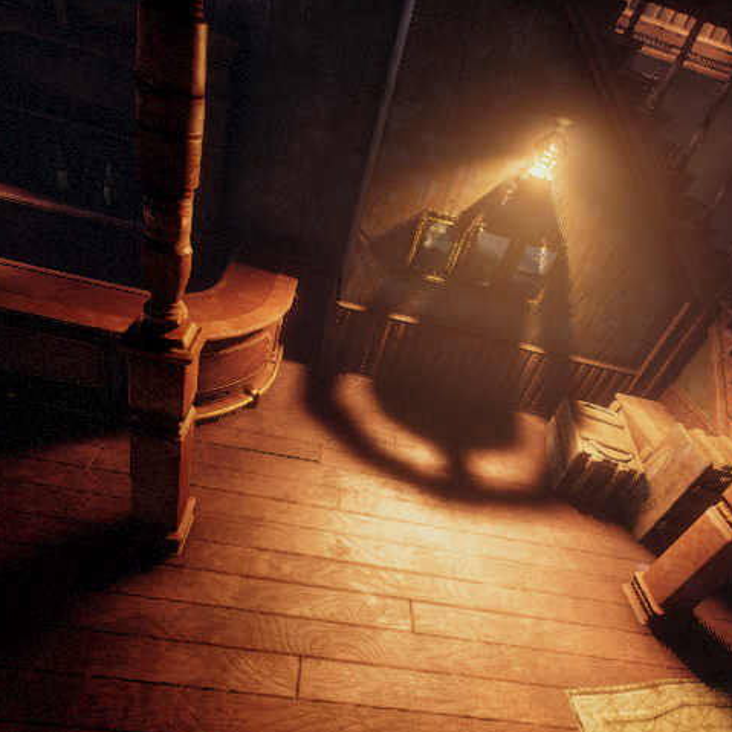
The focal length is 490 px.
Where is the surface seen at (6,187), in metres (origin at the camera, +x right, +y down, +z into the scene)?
(-3.88, -1.91, 5.38)

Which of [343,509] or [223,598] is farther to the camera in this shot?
[343,509]

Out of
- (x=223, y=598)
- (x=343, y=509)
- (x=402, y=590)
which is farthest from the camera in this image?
(x=343, y=509)

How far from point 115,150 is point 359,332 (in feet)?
11.4

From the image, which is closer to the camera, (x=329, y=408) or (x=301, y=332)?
(x=329, y=408)

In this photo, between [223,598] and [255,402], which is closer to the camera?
[223,598]

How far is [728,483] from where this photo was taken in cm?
420

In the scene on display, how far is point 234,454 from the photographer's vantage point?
425 cm

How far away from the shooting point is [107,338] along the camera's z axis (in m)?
3.64

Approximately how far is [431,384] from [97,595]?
13.3 ft

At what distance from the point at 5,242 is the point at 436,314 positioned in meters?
4.80

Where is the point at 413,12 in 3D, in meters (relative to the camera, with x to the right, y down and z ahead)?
(0.37, -2.78, 4.10)

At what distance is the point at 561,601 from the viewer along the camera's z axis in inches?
150

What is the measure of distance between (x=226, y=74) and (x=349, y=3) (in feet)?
4.58

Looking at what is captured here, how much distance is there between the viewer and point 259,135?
5.70 metres

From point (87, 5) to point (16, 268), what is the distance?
2570 mm

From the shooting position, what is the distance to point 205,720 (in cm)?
252

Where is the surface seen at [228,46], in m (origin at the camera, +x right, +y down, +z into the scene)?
(-1.30, -3.00, 4.84)

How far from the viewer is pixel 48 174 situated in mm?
5435

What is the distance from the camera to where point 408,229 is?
16.4ft

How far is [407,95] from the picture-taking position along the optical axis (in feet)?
14.4

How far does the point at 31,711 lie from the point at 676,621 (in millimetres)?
4454

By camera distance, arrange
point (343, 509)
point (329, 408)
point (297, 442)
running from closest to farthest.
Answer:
point (343, 509)
point (297, 442)
point (329, 408)
